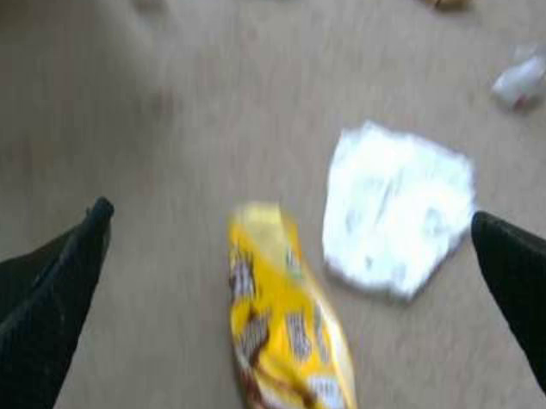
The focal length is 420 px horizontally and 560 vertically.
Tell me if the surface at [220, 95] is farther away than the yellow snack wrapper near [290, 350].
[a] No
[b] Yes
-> [b]
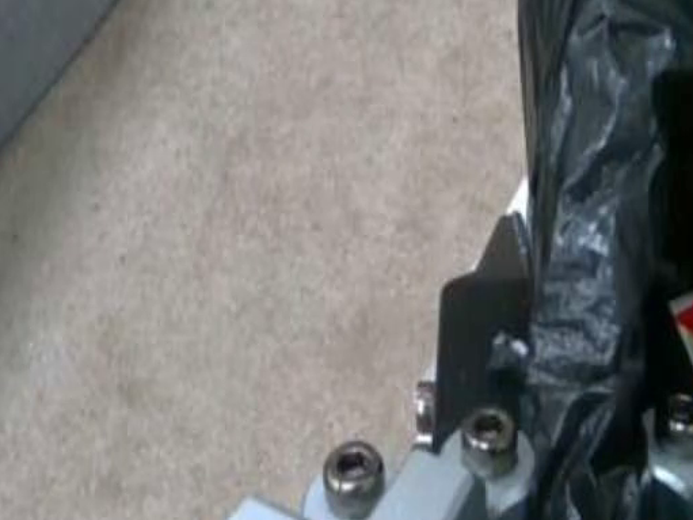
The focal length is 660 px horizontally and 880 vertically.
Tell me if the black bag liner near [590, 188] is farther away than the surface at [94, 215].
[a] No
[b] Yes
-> [a]
